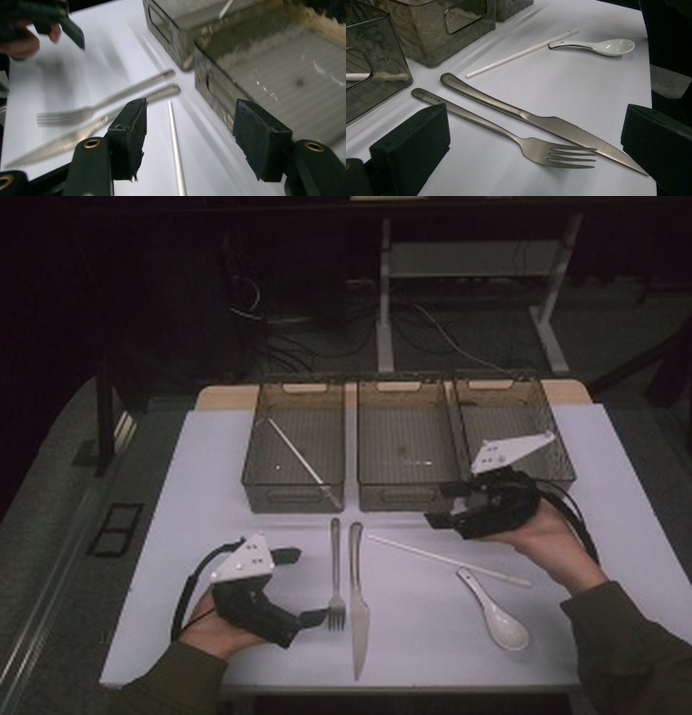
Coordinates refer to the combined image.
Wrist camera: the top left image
Q: does point (x=245, y=129) sit further than 5 inches away from the lens
(1) No
(2) Yes
A: 1
Q: What is the true 3D distance from the white chopstick at pixel (x=176, y=150) to the fork at pixel (x=77, y=113)?
(1) 9.2 inches
(2) 5.8 inches
A: 2
Q: Quick one: depth of the white chopstick at pixel (x=176, y=150)?
(1) 13.9 inches
(2) 2.7 inches
(3) 8.0 inches
(4) 4.7 inches
A: 3
Q: Report the point-to-point distance between point (x=152, y=100) and point (x=54, y=95).
(1) 19.8 inches
(2) 11.0 inches
(3) 6.1 inches
A: 3
Q: Tell me how far into the scene the fork at pixel (x=77, y=113) sits, measured from the camera.
(1) 9.7 inches
(2) 21.0 inches
A: 1
